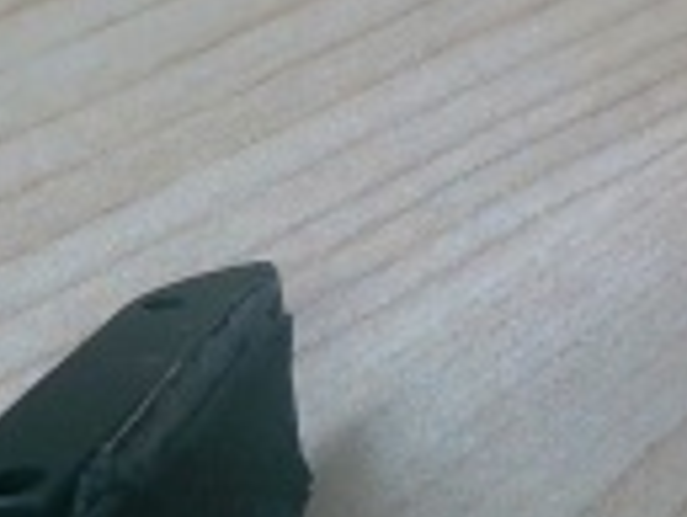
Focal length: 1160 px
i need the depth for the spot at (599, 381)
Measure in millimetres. About 109 millimetres
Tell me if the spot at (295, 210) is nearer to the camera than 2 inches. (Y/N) N
